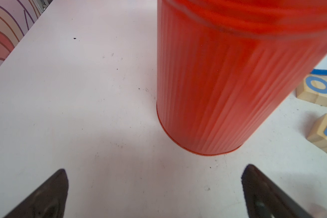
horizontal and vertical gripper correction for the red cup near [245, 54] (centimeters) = right by 4.0, up by 6.7
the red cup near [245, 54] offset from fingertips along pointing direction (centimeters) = 0.5
